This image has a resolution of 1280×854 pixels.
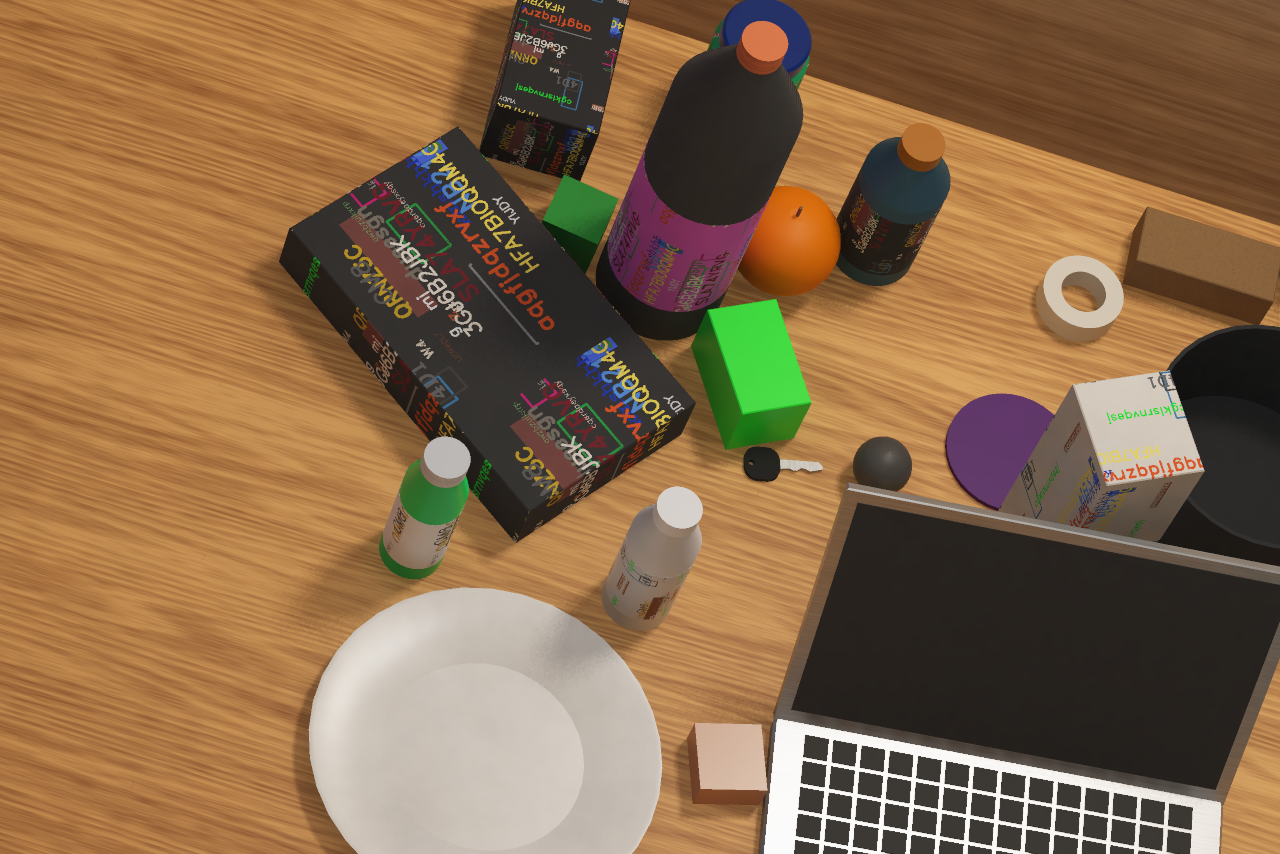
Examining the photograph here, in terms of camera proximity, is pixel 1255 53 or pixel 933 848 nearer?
pixel 933 848

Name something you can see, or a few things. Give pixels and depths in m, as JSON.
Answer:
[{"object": "plate", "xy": [483, 732], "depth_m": 3.454}, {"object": "bottle", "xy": [654, 560], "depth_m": 3.437}]

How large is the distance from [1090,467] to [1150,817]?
0.254m

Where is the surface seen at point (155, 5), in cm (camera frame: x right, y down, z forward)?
(-33.1, -28.8, 366.7)

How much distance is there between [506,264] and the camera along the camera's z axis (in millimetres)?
3574

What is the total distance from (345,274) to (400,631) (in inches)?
9.79

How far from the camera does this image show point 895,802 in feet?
11.434

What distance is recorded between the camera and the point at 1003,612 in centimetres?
344.8

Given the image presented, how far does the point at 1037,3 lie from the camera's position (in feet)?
13.142

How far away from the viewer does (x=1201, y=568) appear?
343.0 cm

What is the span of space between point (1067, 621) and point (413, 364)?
1.510 feet

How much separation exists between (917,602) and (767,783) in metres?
0.155

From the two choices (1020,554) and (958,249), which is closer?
(1020,554)

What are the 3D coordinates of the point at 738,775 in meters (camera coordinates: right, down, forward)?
(0.063, 0.224, 3.457)

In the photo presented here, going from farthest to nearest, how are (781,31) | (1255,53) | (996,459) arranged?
(1255,53)
(996,459)
(781,31)

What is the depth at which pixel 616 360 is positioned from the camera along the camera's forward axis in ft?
11.671

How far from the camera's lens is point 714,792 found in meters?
3.453

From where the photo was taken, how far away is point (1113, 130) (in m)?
4.121
